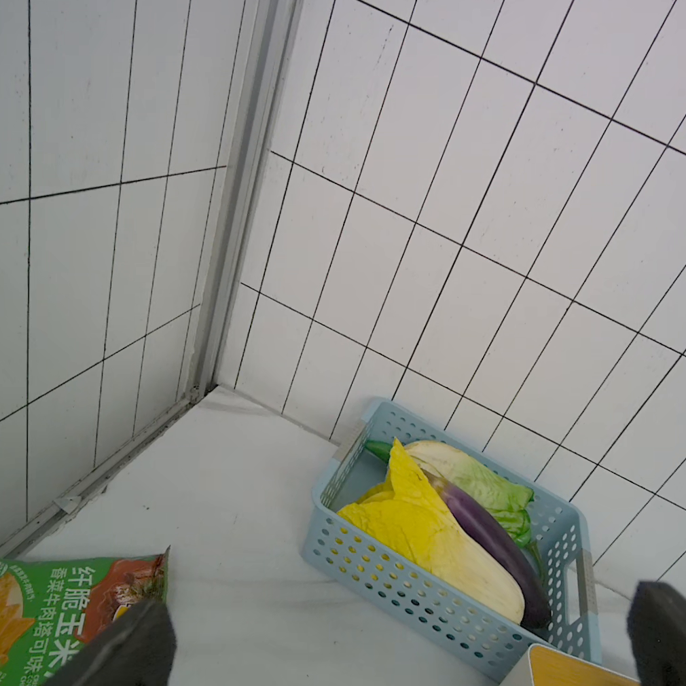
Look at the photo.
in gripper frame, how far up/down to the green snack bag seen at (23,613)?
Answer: down by 0.20 m
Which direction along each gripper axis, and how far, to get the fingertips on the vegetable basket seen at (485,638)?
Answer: right by 0.10 m, then down by 0.32 m, then forward by 0.20 m
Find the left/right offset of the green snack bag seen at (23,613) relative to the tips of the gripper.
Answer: left by 0.24 m
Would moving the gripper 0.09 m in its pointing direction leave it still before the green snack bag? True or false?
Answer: true
